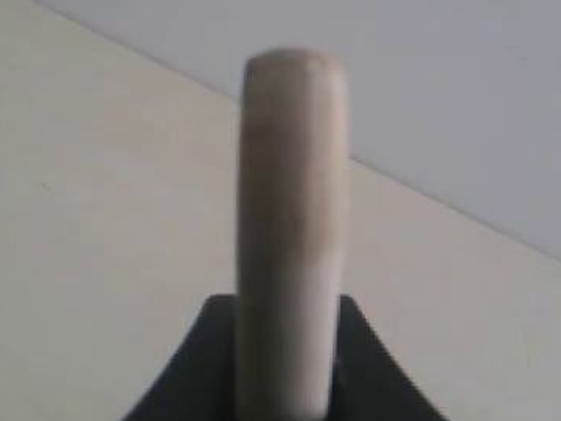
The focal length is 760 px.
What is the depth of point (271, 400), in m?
0.082
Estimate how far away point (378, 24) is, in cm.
48.5
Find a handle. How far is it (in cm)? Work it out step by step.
Position in the image: (294, 121)
Endpoints: (239, 294), (336, 296)
Size in pixels = √((336 - 239)² + (296 - 294)²) = 97 px
Actual size ≈ 1.0 cm
Distance = focal length · actual size / size in pixels = 760 · 1.0 / 97 = 7.8 cm
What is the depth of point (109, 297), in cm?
34.6
